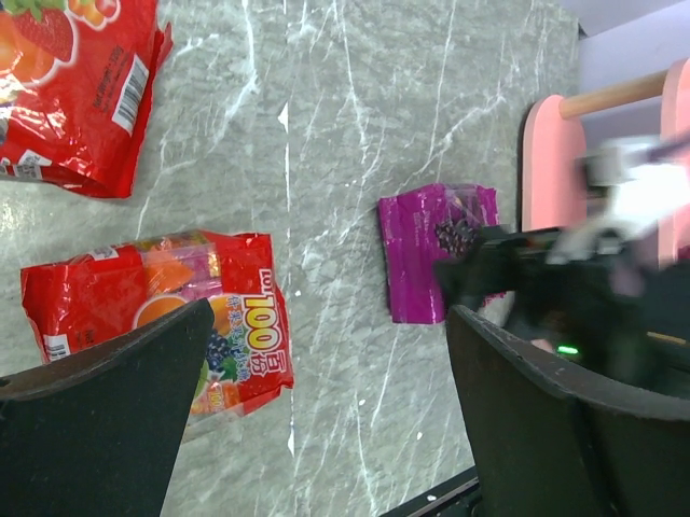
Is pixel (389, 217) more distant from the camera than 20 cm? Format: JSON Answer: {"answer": true}
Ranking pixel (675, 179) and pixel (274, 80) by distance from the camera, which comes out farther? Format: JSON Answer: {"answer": "pixel (274, 80)"}
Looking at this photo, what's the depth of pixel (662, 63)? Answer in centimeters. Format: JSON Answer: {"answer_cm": 69}
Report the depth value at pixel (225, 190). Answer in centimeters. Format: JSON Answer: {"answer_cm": 35}
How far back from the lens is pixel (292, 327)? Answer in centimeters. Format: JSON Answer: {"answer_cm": 39}
